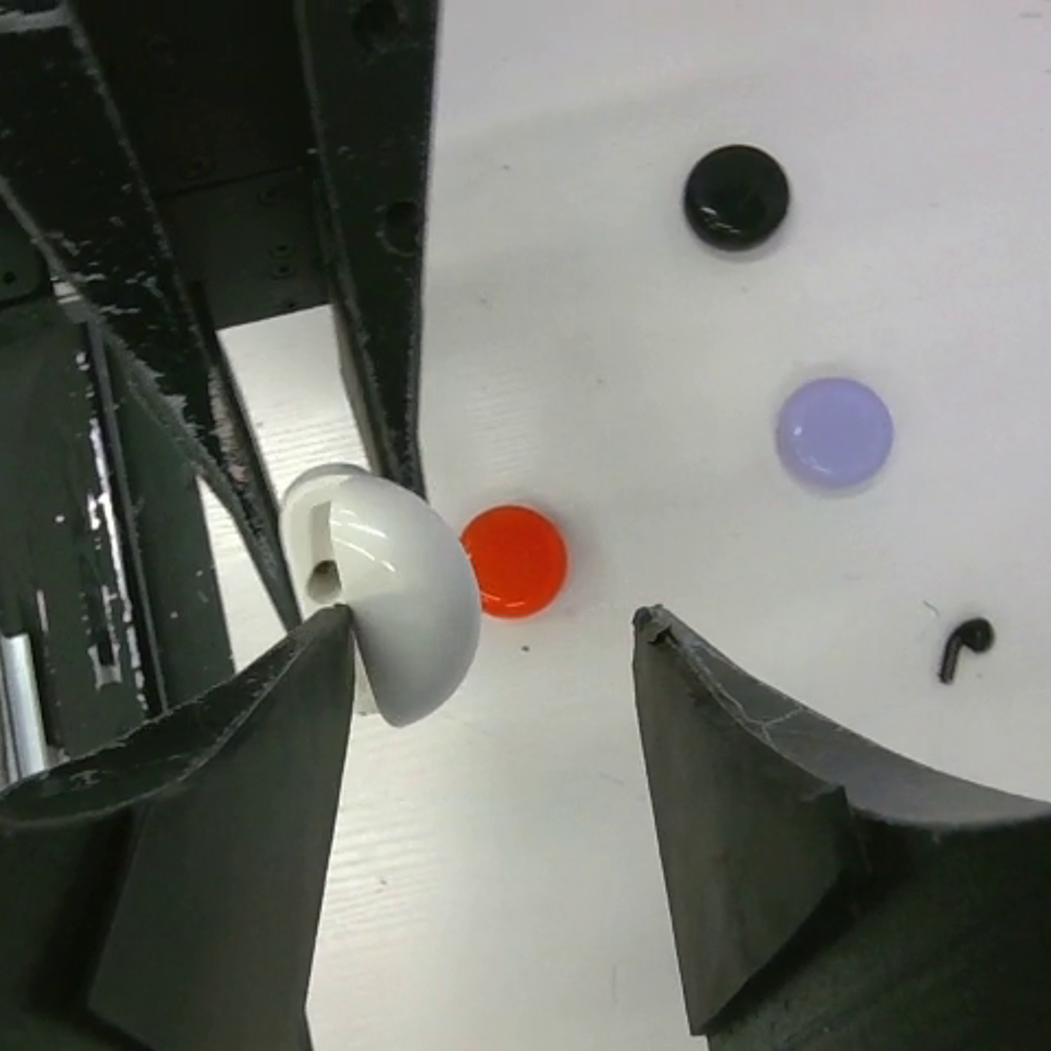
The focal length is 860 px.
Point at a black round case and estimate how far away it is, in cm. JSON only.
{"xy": [736, 198], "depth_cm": 38.4}
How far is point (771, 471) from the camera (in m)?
0.383
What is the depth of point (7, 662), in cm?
38.0
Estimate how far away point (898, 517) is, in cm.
37.9
